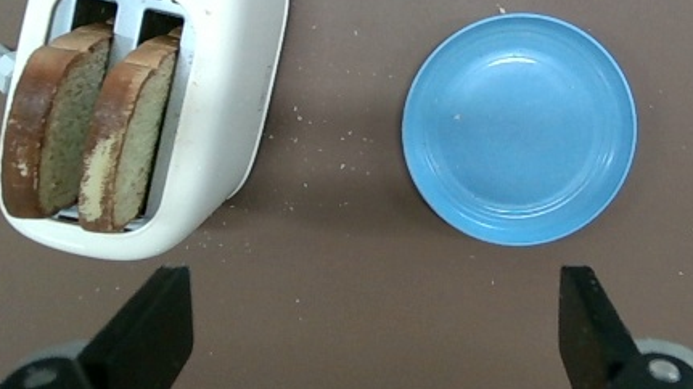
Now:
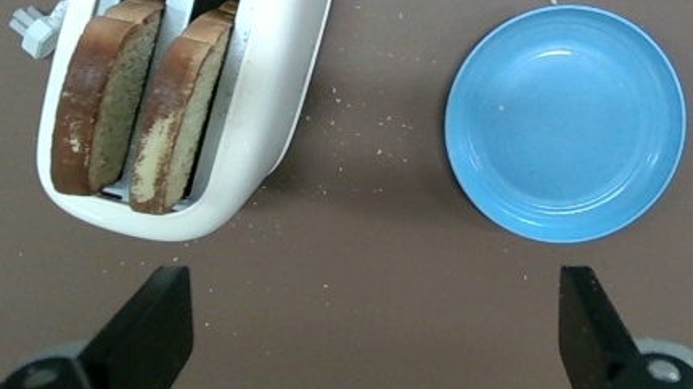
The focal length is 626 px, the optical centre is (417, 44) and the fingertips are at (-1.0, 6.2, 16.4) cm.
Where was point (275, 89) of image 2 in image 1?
[222, 107]
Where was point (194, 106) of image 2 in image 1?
[140, 127]
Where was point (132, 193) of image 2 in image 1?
[81, 213]
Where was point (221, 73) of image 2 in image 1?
[169, 95]
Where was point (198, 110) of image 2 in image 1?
[146, 131]
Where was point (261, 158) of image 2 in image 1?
[216, 175]
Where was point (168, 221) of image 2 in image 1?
[121, 239]
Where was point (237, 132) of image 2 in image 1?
[186, 151]
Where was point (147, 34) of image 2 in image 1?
[94, 62]
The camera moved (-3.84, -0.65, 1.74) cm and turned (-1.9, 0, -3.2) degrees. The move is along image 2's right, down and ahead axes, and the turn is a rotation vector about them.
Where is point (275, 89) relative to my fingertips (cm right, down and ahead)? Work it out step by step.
In image 1: (222, 107)
Lens distortion: small
Without the rotation = (222, 107) rotated by (1.9, 0, 3.2) degrees = (220, 75)
Disparity in x = 220 - 275 = -55 px
Pixels from centre = 220 - 417 = -197 px
Depth = (focal length * move right - pixels from centre * move ahead) / disparity = (626 * (-3.84) - (-197) * 1.74) / (-55) = (-2403.84 - (-342.78)) / (-55) = -2061.06 / (-55) = 37.5 cm
Right of the camera = (x - centre x) * depth / focal length = (275 - 417) * 37.5 / 626 = -8.5 cm
Down from the camera = (y - centre y) * depth / focal length = (89 - 44) * 37.5 / 626 = 2.7 cm
From the fingertips = (right, down, depth) - fingertips = (-8.5, 2.7, 37.5) - (-1.0, 6.2, 16.4) = (-7.5, -3.5, 21.1) cm
Would closing now pinch that exact spot? no
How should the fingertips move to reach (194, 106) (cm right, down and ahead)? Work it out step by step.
In image 1: (140, 127)
Lens distortion: small
Without the rotation = (140, 127) rotated by (1.9, 0, 3.2) degrees = (137, 90)
Disparity in x = 137 - 194 = -57 px
Pixels from centre = 137 - 417 = -280 px
Depth = (focal length * move right - pixels from centre * move ahead) / disparity = (626 * (-3.84) - (-280) * 1.74) / (-57) = (-2403.84 - (-487.2)) / (-57) = -1916.64 / (-57) = 33.6 cm
Right of the camera = (x - centre x) * depth / focal length = (194 - 417) * 33.6 / 626 = -12.0 cm
Down from the camera = (y - centre y) * depth / focal length = (106 - 44) * 33.6 / 626 = 3.3 cm
From the fingertips = (right, down, depth) - fingertips = (-12.0, 3.3, 33.6) - (-1.0, 6.2, 16.4) = (-11.0, -2.9, 17.2) cm
Would closing now pinch that exact spot? no
